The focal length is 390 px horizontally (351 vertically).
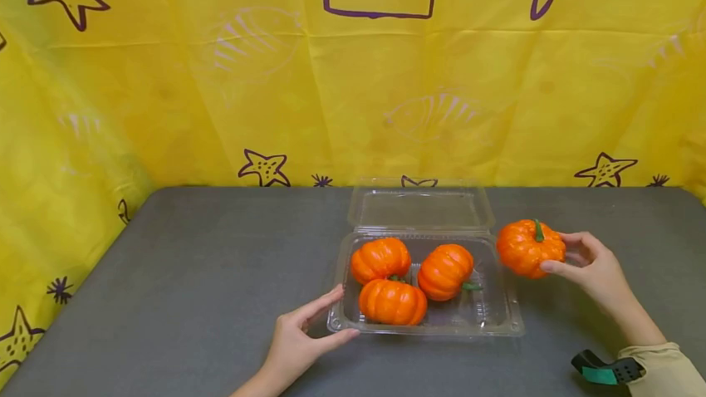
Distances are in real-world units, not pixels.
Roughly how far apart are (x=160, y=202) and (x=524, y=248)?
632 millimetres

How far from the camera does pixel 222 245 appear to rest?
2.110 ft

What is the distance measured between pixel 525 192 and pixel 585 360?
357 millimetres

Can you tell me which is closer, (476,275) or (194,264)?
(476,275)

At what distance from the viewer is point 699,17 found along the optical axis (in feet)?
1.564

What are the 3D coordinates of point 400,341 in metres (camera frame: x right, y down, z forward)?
(0.063, 0.205, 0.497)

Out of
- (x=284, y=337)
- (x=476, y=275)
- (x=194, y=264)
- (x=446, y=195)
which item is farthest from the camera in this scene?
(x=446, y=195)

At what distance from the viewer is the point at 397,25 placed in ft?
1.714

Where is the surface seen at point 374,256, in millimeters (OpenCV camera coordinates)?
(29, 85, 503)

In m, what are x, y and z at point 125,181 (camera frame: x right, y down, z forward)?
(-0.416, -0.034, 0.750)

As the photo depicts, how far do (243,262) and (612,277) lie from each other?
501 millimetres

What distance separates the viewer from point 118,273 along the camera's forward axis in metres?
0.620

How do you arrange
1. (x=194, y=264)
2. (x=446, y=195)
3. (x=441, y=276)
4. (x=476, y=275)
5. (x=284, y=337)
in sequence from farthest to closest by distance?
1. (x=446, y=195)
2. (x=194, y=264)
3. (x=476, y=275)
4. (x=441, y=276)
5. (x=284, y=337)

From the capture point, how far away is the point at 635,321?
387 millimetres

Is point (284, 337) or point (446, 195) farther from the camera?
point (446, 195)

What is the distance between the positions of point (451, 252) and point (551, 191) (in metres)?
0.320

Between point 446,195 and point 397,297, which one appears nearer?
point 397,297

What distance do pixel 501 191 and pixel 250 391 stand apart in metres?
0.527

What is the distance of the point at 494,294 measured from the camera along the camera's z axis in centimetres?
51.5

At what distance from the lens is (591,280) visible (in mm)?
414

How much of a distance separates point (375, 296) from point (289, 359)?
119mm

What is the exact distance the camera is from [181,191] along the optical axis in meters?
0.762

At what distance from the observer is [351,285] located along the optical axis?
0.538 m
